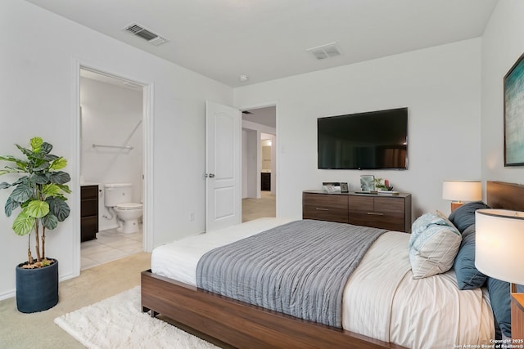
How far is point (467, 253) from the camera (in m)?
1.223
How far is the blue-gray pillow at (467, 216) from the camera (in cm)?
193.4
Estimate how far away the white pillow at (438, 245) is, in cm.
136.4
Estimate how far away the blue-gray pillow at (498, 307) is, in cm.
102.4
